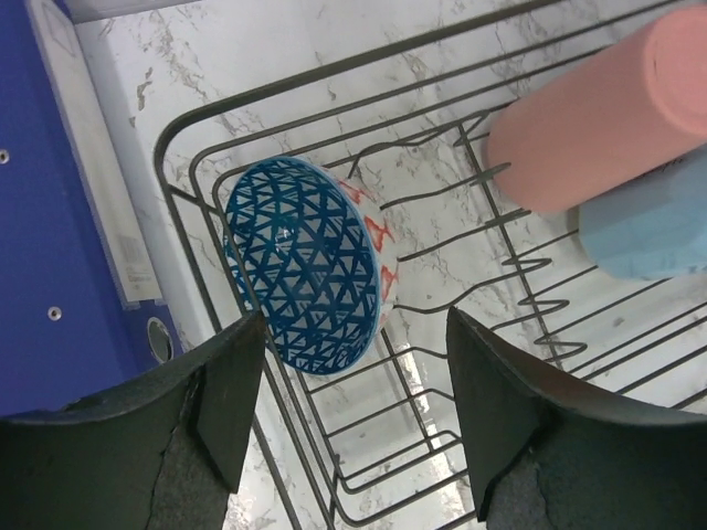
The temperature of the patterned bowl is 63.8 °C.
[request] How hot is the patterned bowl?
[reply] The patterned bowl is at 63.8 °C.
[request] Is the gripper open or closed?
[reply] The gripper is open, with a gap between its two fingers.
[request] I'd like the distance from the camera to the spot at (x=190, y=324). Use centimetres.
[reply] 29.2
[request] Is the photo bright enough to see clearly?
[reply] Yes, it's evenly lit.
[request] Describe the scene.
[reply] A dark wire rack sits on a white marble-patterned surface, holding a bowl with a blue triangle-patterned interior and, to the right, a pink cup and a light blue item. Two dark gripper fingers reach in from the bottom of the view. A dark blue object with a pale strip stands along the left side.
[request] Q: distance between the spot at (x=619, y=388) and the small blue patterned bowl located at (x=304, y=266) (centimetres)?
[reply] 26.7
